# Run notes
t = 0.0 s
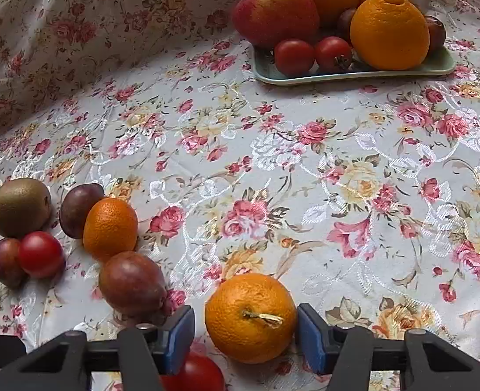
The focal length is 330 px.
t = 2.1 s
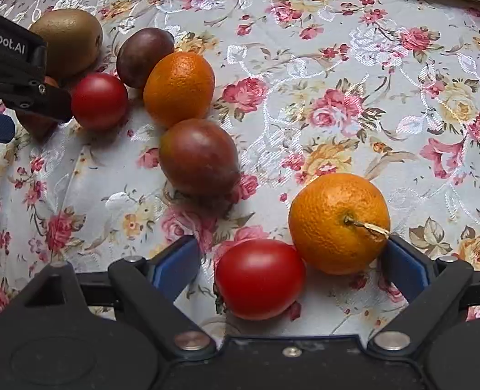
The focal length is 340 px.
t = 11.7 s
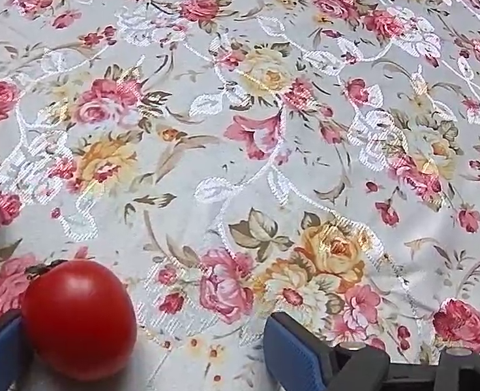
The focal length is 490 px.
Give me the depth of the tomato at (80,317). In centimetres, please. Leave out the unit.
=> 11.0
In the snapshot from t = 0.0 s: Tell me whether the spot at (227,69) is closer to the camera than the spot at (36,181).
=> No.
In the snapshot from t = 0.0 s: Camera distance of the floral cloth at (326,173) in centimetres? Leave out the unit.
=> 19.5
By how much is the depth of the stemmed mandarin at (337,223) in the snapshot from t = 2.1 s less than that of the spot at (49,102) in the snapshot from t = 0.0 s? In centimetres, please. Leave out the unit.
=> 23.4
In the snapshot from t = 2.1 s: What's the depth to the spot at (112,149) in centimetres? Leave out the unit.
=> 18.0
